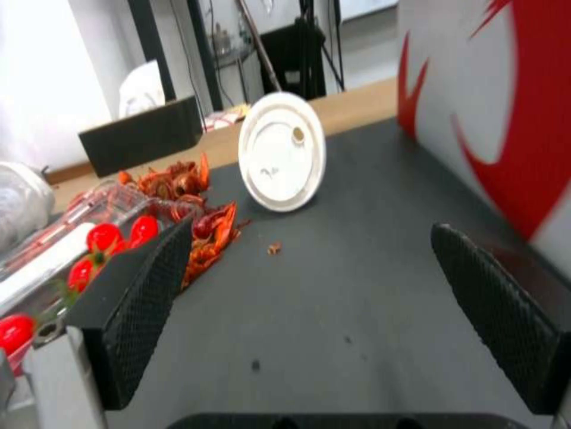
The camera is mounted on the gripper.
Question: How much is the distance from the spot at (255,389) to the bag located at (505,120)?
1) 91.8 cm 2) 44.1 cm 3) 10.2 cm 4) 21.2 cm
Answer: 4

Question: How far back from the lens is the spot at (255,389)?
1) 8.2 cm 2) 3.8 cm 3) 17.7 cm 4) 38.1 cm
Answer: 3

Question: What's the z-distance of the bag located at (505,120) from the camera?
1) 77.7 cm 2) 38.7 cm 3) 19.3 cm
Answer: 3

